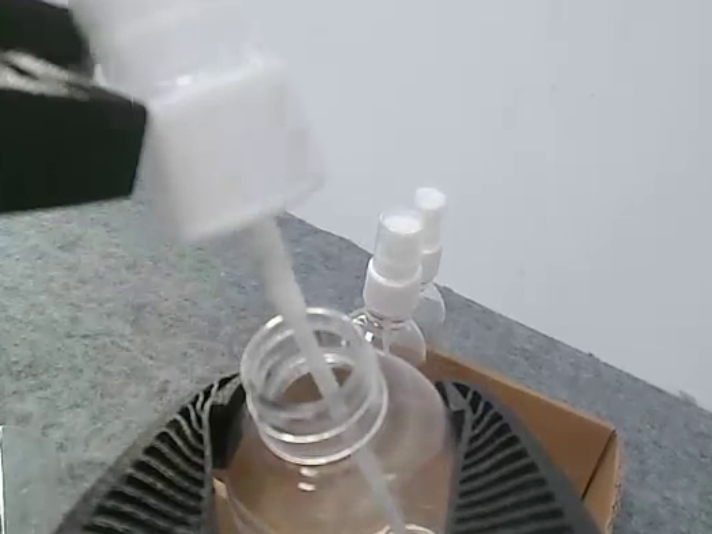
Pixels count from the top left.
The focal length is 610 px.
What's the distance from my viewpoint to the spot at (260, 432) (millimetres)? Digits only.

113

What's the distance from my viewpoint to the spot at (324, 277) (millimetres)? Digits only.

515

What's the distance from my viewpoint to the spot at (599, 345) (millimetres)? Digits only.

487

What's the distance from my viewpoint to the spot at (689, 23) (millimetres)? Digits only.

398

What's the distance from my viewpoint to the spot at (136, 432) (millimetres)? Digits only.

315

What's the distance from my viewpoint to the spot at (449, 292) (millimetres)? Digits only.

539

